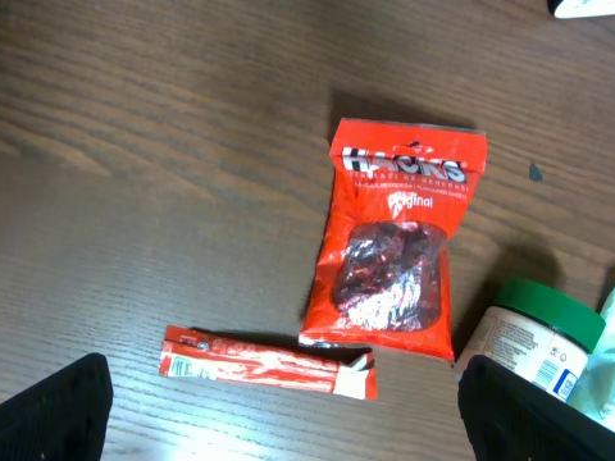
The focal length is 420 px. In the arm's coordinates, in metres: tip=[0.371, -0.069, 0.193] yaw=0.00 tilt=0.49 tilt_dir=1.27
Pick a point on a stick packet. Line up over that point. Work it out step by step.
Stick packet: pixel (267, 364)
Where the gripper would land: (236, 280)
Offset right in the picture ≈ 0.021 m
Offset up in the picture ≈ -0.058 m
Picture right, in the arm's axes = (cos(yaw), sin(yaw)) = (cos(0.00), sin(0.00)) = (1.000, 0.000)
Picture up, in the arm's axes = (-sin(yaw), cos(yaw)) = (0.000, 1.000)
Move = offset right * picture right + offset up * picture up = 0.021 * (1.000, 0.000) + (-0.058) * (0.000, 1.000) = (0.021, -0.058) m
New position = tip + move = (0.371, -0.069) + (0.021, -0.058) = (0.392, -0.127) m
Length of the move = sqrt(0.021^2 + (-0.058)^2) = 0.062 m
Lined up before the move (within 0.02 m)? 0.062 >= 0.02, so no
